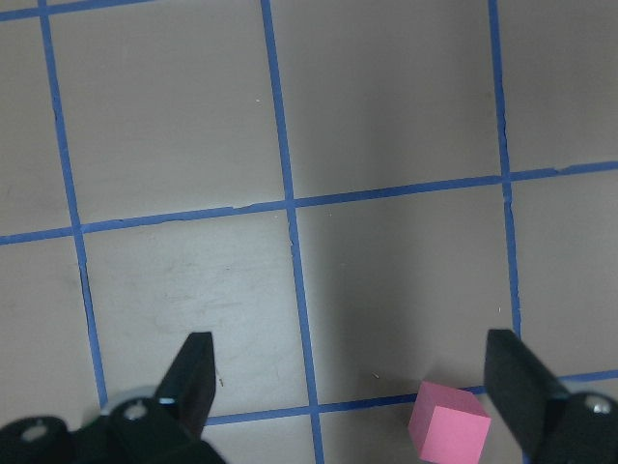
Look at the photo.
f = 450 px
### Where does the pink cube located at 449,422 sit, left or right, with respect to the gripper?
right

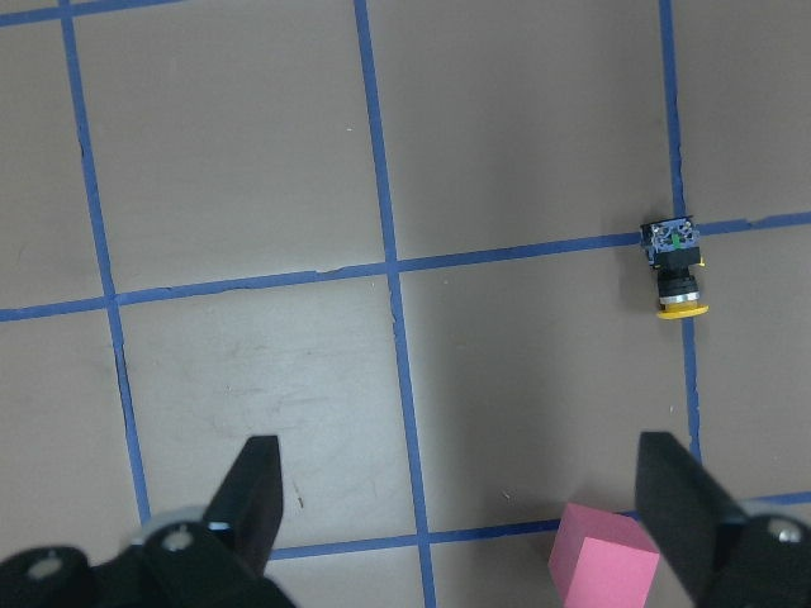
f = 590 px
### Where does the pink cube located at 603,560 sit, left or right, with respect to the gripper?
right

